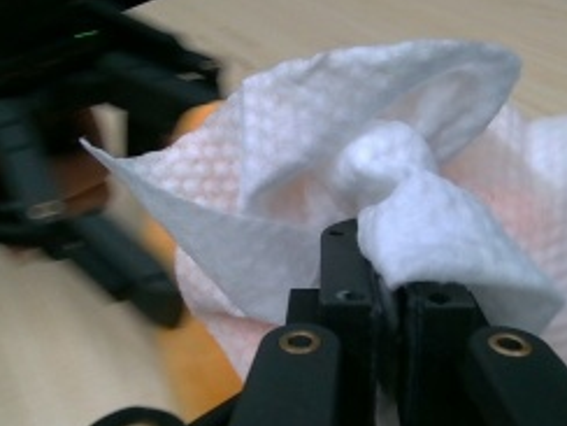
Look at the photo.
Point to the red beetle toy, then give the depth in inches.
The camera can't see the red beetle toy from here.
